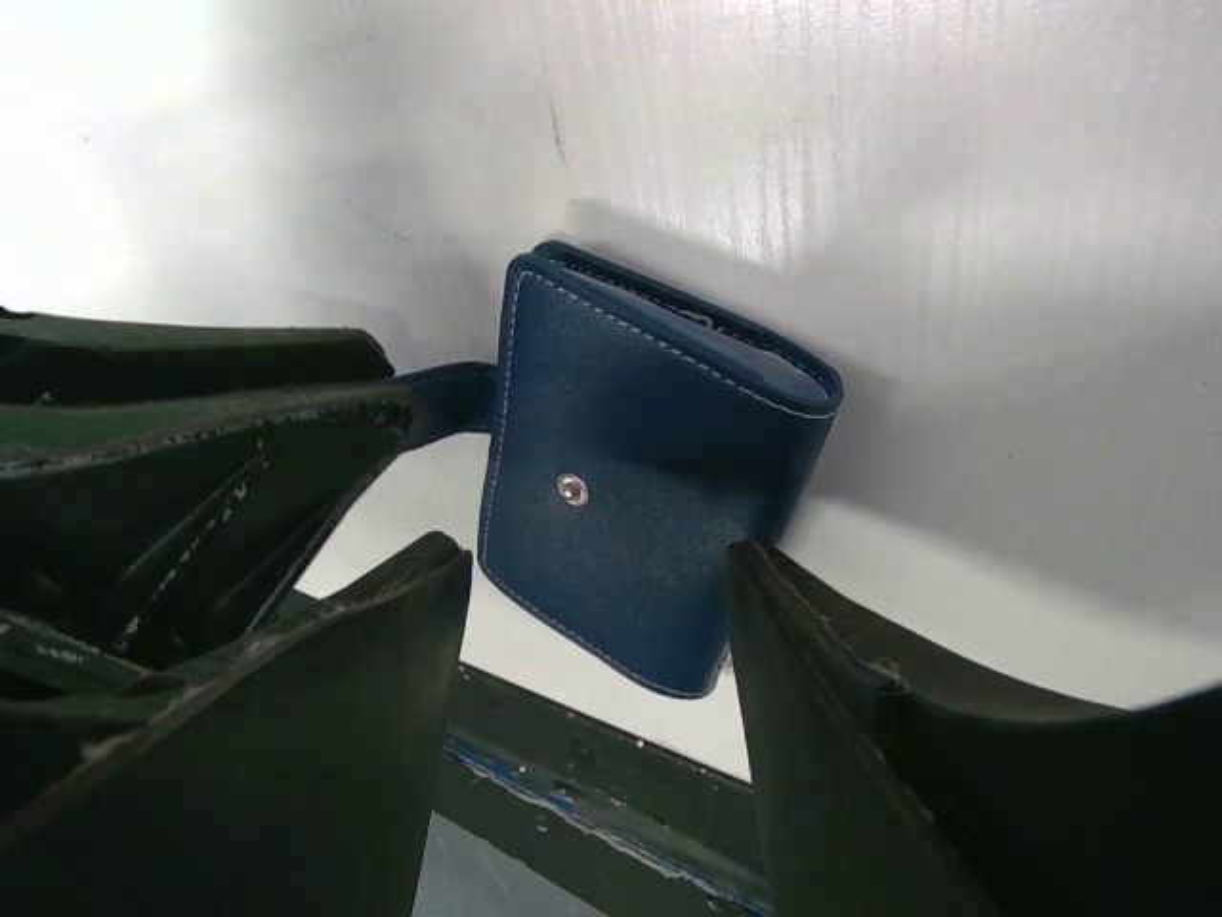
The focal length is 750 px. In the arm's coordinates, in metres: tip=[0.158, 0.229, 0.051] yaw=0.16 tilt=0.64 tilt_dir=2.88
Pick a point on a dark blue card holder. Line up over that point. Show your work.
Dark blue card holder: pixel (659, 425)
Spot straight below the gripper: (650, 497)
Error right in the picture ≈ 0.001 m
Error up in the picture ≈ 0.019 m
Picture right, in the arm's axes = (cos(yaw), sin(yaw)) = (cos(0.16), sin(0.16)) = (0.987, 0.159)
Picture up, in the arm's axes = (-sin(yaw), cos(yaw)) = (-0.159, 0.987)
Move = error right · picture right + error up · picture up = 0.001 · (0.987, 0.159) + 0.019 · (-0.159, 0.987) = (-0.002, 0.019) m
Target = tip + move = (0.158, 0.229) + (-0.002, 0.019) = (0.156, 0.248) m
Length of the move = √((-0.002)² + 0.019²) = 0.019 m
Lined up already (within 0.02 m)? 0.019 < 0.02, so yes
